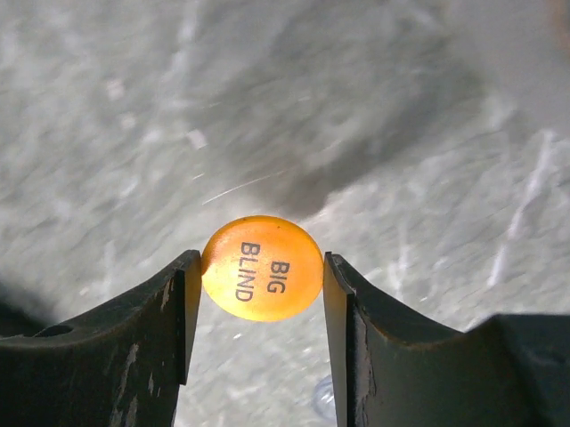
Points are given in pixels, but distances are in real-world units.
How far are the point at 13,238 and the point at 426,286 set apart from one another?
225 millimetres

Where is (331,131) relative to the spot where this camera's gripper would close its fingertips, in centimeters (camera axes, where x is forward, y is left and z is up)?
(1.0, -2.7, 5.2)

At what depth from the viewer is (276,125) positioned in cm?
16.1

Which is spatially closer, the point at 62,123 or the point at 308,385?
the point at 62,123

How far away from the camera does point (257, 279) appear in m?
0.15

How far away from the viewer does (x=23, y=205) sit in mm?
200

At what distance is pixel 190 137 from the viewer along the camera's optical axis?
0.17 metres

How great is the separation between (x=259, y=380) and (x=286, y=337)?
48mm

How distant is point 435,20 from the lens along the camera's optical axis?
0.13m

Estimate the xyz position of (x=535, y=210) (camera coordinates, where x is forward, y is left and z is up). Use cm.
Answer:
(16.7, -10.8, 0.1)

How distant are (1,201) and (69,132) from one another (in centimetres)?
6.5

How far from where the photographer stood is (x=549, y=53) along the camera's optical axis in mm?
134

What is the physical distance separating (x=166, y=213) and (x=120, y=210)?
0.080 ft

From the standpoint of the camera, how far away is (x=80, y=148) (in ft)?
0.58

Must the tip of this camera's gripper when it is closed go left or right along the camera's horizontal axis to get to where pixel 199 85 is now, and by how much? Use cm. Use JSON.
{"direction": "left", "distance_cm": 2.7}

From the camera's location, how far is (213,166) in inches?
6.87

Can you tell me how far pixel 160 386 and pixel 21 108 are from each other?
149 millimetres

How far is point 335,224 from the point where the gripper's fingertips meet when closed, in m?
0.05

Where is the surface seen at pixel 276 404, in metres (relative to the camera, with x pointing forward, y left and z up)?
(0.264, 0.006, -0.131)

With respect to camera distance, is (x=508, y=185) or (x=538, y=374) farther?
(x=508, y=185)

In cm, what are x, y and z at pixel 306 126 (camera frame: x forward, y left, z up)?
(15.9, -0.9, 3.6)

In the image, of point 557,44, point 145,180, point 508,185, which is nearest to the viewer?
point 557,44

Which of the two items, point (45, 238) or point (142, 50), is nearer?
point (142, 50)

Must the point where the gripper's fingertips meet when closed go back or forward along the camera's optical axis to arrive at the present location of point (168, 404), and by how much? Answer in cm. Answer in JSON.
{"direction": "back", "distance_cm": 5.1}

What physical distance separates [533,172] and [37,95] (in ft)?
0.70

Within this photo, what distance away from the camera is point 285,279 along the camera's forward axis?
148 mm

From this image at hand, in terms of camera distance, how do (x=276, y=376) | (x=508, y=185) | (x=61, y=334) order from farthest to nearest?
(x=276, y=376)
(x=508, y=185)
(x=61, y=334)
